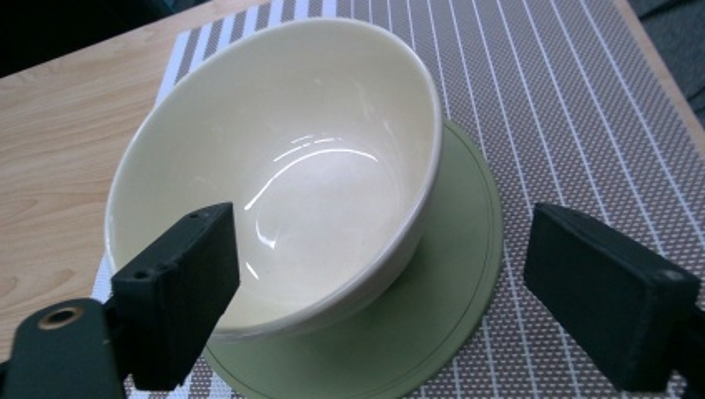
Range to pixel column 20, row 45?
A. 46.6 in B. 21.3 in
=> A
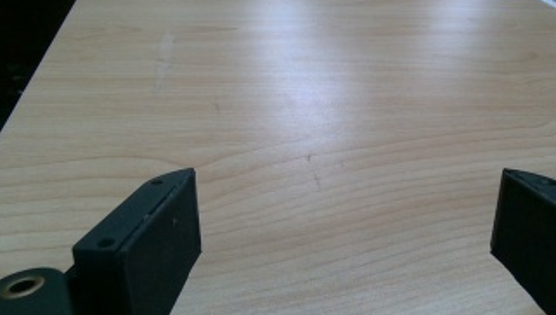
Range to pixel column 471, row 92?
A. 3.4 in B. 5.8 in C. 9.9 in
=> C
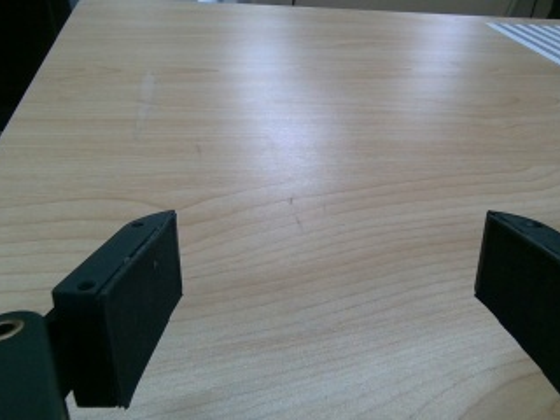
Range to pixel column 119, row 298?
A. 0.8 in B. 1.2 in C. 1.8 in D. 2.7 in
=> D
